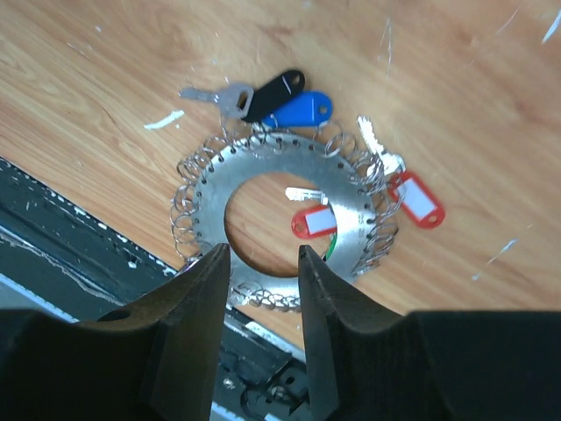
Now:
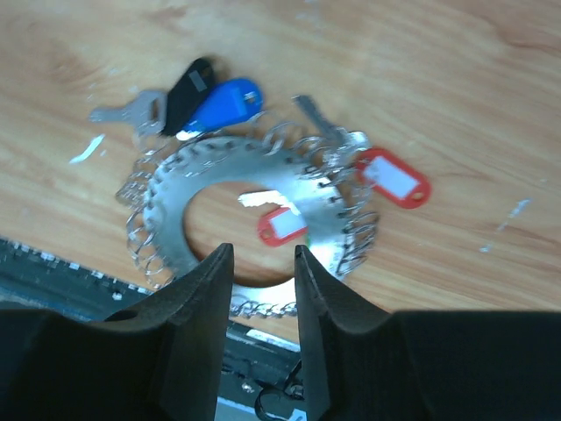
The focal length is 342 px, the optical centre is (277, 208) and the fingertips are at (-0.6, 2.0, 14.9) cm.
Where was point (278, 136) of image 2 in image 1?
[336, 144]
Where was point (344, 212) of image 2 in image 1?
[372, 219]
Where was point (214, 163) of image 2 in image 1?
[278, 154]
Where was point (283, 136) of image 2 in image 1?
[340, 146]
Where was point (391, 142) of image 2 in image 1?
[421, 170]
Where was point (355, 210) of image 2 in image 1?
[381, 220]
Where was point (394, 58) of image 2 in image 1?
[438, 105]
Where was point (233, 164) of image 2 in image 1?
[292, 159]
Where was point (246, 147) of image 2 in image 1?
[308, 147]
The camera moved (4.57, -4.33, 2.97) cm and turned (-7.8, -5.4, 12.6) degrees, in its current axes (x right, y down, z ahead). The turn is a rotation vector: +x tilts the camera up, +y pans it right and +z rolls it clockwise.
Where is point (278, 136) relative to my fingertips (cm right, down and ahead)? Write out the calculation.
Match in image 1: (336, 144)
Lens distortion: small
Corrected for the turn = (336, 144) rotated by (7.8, 5.4, -12.6) degrees = (351, 77)
Disparity in x = 351 - 278 = 73 px
Pixels from centre = 351 - 277 = 74 px
Depth = (focal length * move right - pixels from centre * move ahead) / disparity = (342 * 4.57 - 74 * 2.97) / 73 = (1562.94 - 219.78) / 73 = 1343.16 / 73 = 18.4 cm
Right of the camera = (x - centre x) * depth / focal length = (278 - 277) * 18.4 / 342 = 0.1 cm
Down from the camera = (y - centre y) * depth / focal length = (136 - 208) * 18.4 / 342 = -3.9 cm
Offset = (right, down, depth) - fingertips = (0.1, -3.9, 18.4) - (-0.6, 2.0, 14.9) = (0.7, -5.9, 3.5) cm
Between the fingers? no
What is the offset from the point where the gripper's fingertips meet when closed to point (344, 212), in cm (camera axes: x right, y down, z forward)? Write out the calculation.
Match in image 1: (372, 219)
Lens distortion: small
Corrected for the turn = (372, 219) rotated by (7.8, 5.4, -12.6) degrees = (404, 147)
Disparity in y = 147 - 212 = -65 px
Pixels from centre = 147 - 208 = -61 px
Depth = (focal length * move down - pixels from centre * move ahead) / disparity = (342 * (-4.33) - (-61) * 2.97) / (-65) = (-1480.86 - (-181.17)) / (-65) = -1299.69 / (-65) = 20.0 cm
Right of the camera = (x - centre x) * depth / focal length = (344 - 277) * 20.0 / 342 = 3.9 cm
Down from the camera = (y - centre y) * depth / focal length = (212 - 208) * 20.0 / 342 = 0.2 cm
Offset = (right, down, depth) - fingertips = (3.9, 0.2, 20.0) - (-0.6, 2.0, 14.9) = (4.5, -1.8, 5.1) cm
Between the fingers? no
